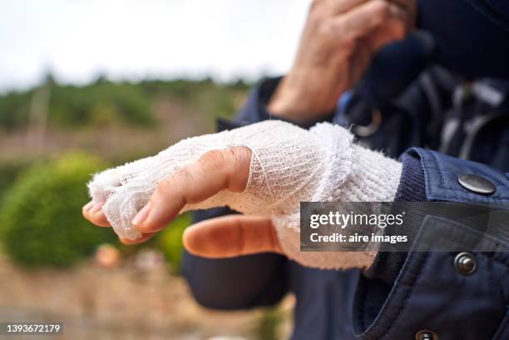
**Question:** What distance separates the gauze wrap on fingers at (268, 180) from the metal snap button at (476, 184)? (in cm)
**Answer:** 10.3

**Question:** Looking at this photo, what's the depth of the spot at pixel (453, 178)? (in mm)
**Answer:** 347

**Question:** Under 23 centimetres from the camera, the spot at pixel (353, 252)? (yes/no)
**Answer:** no

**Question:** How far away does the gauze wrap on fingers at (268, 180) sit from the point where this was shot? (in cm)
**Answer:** 33.7

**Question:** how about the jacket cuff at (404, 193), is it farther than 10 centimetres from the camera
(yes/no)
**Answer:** yes

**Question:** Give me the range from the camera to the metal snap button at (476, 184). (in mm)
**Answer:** 345

